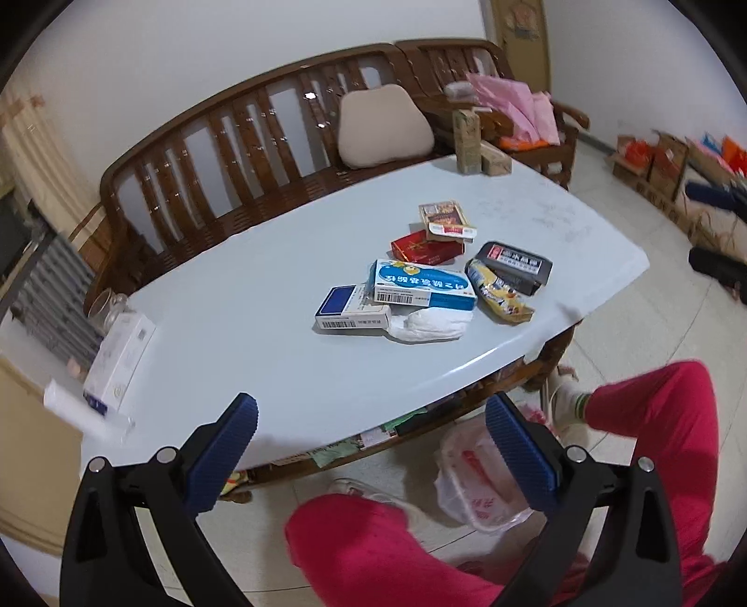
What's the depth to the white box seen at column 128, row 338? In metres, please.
0.372
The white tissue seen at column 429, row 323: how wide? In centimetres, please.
3.4
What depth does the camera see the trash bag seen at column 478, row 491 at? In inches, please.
19.8
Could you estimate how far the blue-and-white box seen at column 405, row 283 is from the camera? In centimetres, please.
29.9
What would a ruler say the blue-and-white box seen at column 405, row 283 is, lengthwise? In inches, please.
4.5
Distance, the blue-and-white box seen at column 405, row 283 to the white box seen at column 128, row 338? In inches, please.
18.8
